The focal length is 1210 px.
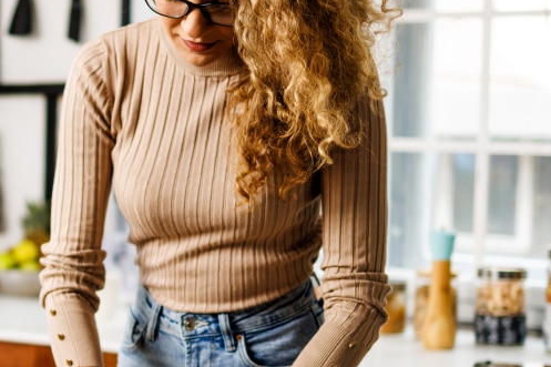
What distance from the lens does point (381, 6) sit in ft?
5.58

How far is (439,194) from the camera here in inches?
124

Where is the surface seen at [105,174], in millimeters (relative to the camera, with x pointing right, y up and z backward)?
(-249, 13, -1757)

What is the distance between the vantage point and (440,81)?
3147 mm

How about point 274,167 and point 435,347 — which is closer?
point 274,167

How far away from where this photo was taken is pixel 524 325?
2810 mm

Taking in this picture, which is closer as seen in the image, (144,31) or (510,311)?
(144,31)

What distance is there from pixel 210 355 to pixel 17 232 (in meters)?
2.04

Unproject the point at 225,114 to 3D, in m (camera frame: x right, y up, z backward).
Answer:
(-0.07, 0.10, -1.71)

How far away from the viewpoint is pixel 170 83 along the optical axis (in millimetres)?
1745

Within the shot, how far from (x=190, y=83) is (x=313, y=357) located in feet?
1.42

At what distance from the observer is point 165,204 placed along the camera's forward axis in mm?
1719

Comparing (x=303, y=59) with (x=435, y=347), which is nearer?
(x=303, y=59)

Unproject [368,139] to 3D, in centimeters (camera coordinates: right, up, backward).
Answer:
(13, 6, -168)

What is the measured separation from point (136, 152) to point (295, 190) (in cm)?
24

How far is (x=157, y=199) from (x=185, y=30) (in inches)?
10.1

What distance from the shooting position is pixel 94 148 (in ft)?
5.73

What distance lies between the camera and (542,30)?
9.83 feet

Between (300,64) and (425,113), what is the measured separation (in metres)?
1.65

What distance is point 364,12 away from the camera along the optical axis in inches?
66.1

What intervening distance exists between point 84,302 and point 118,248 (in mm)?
1519
